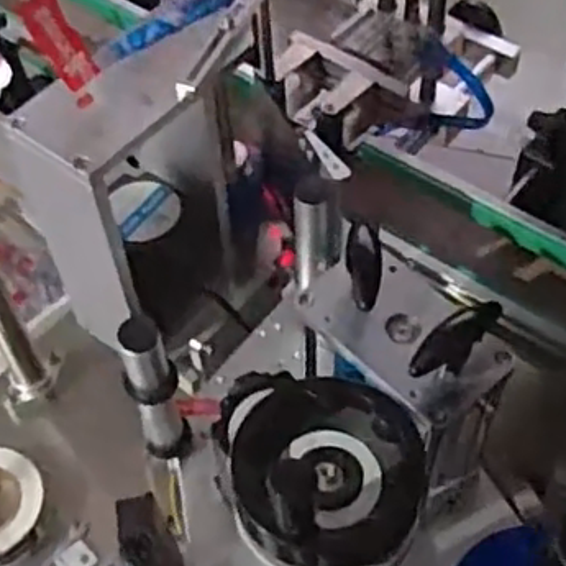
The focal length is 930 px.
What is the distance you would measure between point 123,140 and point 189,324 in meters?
0.213

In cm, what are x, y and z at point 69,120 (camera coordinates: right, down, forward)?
(-15.0, -11.4, 66.3)

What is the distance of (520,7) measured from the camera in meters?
2.209

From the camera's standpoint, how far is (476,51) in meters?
1.111

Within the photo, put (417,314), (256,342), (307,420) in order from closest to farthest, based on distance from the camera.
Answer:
(307,420) < (417,314) < (256,342)

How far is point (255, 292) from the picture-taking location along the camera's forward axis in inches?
34.19

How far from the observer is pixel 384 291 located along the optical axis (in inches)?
24.78

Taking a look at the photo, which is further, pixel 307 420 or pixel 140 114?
pixel 140 114

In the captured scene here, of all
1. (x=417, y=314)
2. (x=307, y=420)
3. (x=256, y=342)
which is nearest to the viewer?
(x=307, y=420)

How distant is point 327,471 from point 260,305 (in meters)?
0.409

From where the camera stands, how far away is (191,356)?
835 millimetres

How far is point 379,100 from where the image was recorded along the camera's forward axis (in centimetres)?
94.7

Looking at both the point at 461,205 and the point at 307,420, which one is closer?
the point at 307,420

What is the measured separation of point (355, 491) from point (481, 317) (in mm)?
170

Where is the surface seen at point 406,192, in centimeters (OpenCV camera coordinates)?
(11.6, -8.4, 88.0)

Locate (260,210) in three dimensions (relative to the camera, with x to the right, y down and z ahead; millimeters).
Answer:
(-22, -68, 891)

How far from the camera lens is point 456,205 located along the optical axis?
0.871 m

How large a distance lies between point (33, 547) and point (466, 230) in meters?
0.561

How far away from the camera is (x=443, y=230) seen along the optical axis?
0.869 metres

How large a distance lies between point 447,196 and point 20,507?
21.68 inches

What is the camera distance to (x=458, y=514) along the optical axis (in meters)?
0.701

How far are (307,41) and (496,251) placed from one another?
29.8 centimetres
